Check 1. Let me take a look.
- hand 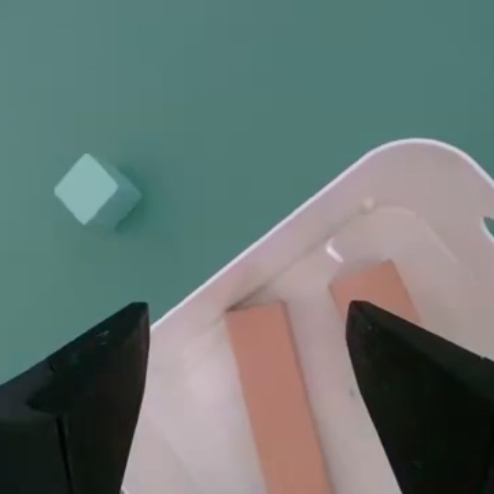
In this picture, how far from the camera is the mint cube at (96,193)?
23.8 centimeters or so.
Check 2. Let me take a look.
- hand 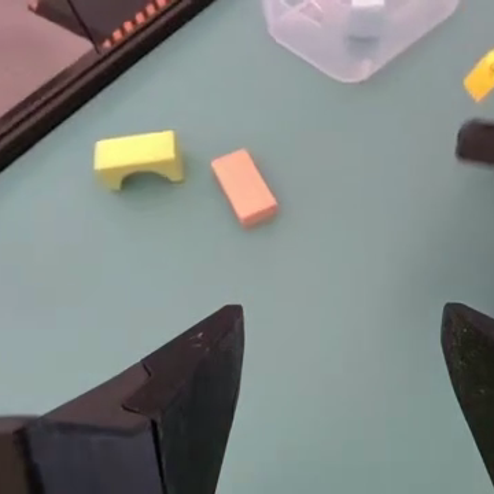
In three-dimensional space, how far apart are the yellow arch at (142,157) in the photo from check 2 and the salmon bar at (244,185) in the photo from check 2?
Around 8.0 centimeters, point to point.
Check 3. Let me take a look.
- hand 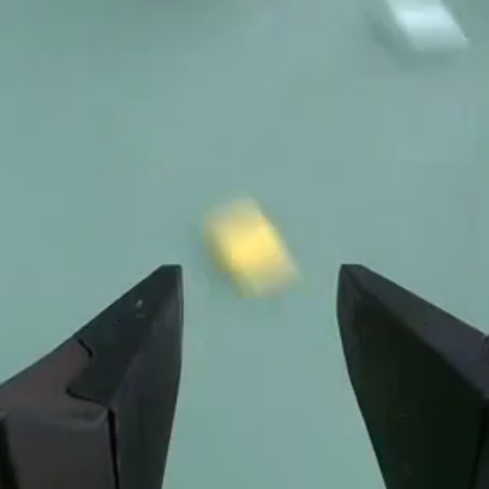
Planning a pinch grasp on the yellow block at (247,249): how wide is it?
It measures about 3.7 centimeters.
